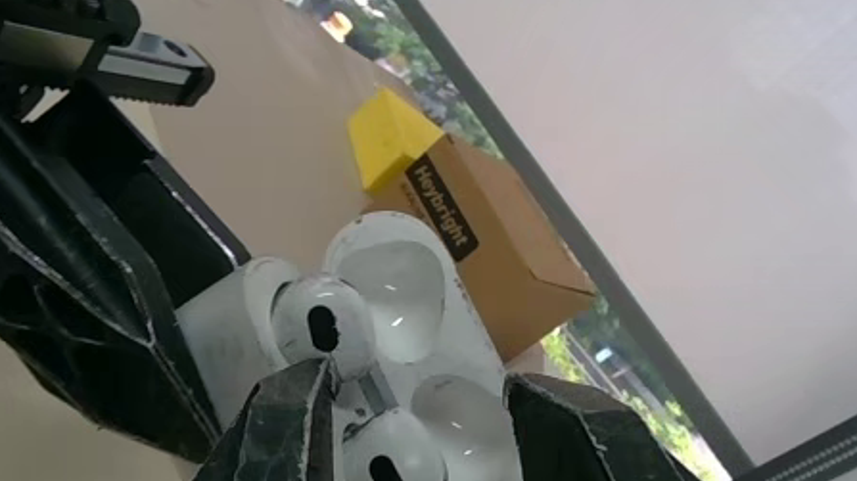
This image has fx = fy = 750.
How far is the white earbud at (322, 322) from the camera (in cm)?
11.8
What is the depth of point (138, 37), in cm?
15.4
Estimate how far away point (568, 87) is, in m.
0.868
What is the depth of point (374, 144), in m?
0.555
